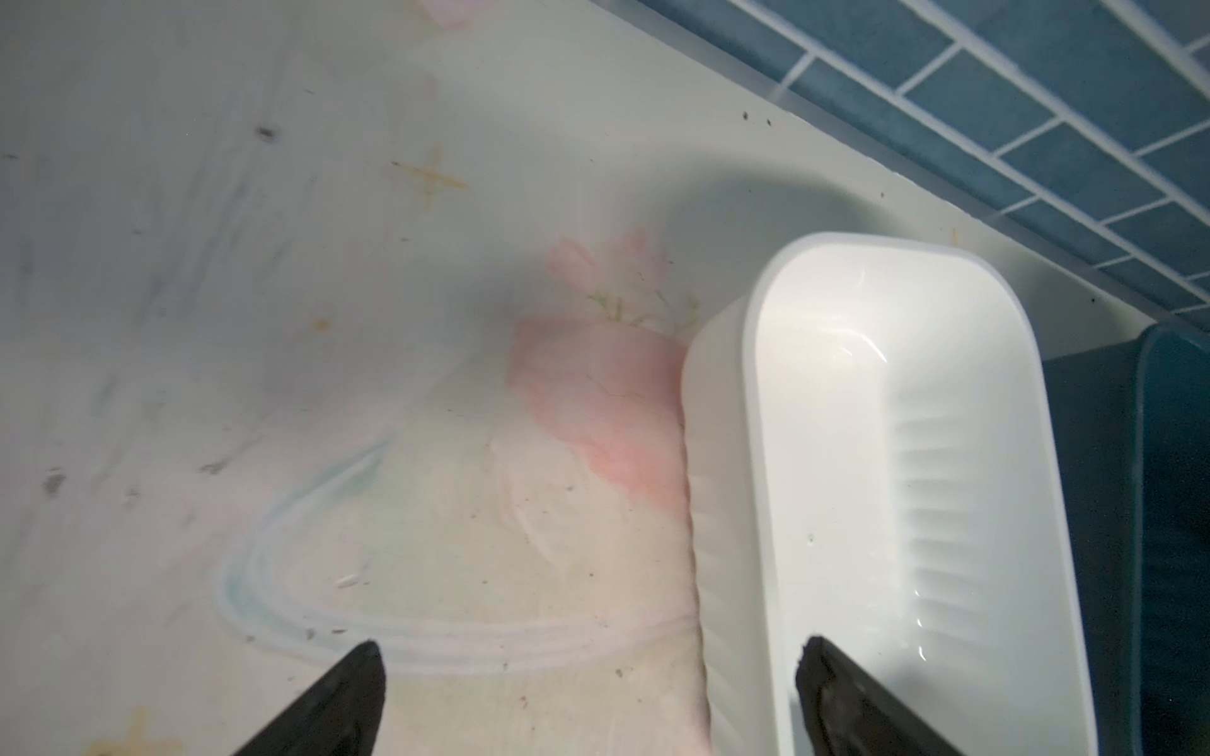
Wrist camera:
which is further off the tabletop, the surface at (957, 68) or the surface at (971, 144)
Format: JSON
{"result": "surface at (957, 68)"}

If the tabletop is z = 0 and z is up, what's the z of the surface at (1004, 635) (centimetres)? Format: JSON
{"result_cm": 3.3}

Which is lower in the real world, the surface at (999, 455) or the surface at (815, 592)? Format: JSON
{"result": "surface at (815, 592)"}

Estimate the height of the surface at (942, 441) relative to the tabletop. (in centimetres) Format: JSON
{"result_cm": 2.1}

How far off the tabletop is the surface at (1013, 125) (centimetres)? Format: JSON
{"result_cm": 2.2}

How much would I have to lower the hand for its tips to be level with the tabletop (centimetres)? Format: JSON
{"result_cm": 9.0}

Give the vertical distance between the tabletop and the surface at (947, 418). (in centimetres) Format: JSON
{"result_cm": 2.5}

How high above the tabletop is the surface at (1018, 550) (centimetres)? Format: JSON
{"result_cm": 4.2}

